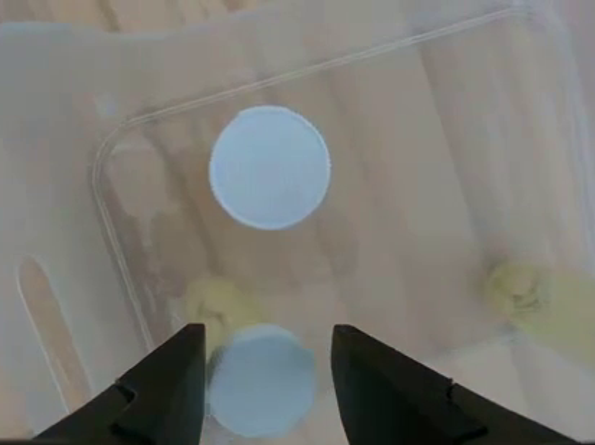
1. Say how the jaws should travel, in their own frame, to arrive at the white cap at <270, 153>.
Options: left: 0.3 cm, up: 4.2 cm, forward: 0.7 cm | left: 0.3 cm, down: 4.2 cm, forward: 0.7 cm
left: 0.3 cm, up: 4.2 cm, forward: 0.7 cm
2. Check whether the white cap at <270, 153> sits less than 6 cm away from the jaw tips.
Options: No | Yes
Yes
